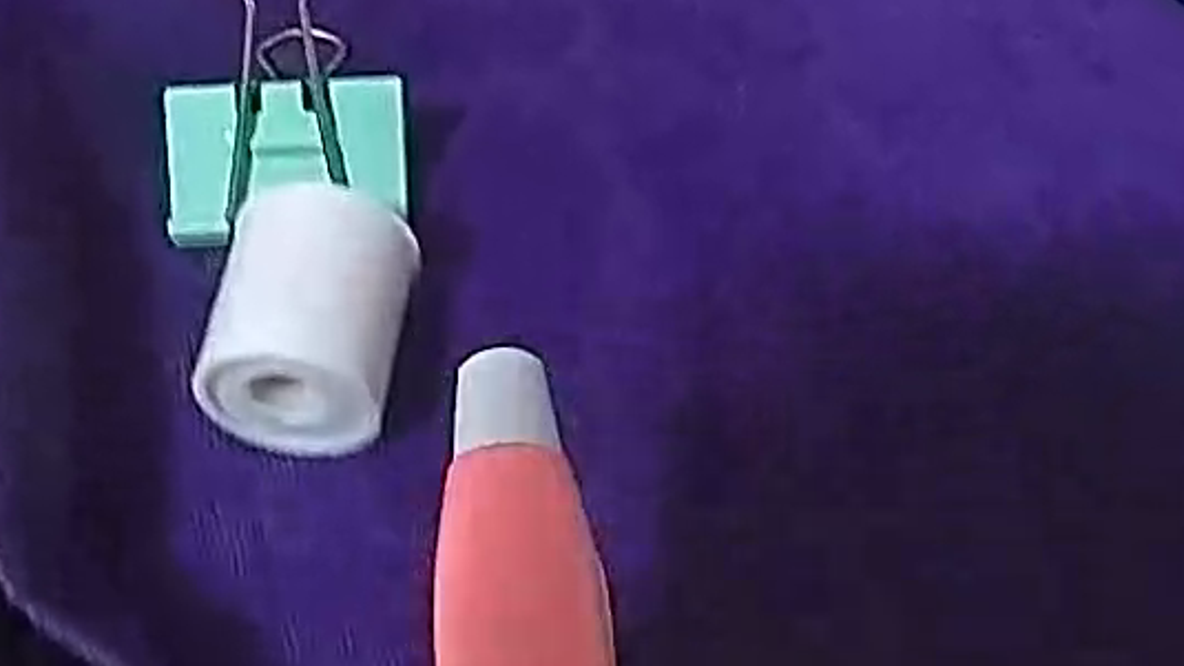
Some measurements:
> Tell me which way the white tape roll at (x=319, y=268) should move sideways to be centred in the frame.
Right
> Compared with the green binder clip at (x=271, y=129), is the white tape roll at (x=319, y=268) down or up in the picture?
Down
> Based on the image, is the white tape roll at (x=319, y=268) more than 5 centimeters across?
No
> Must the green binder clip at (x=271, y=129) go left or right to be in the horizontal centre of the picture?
Right
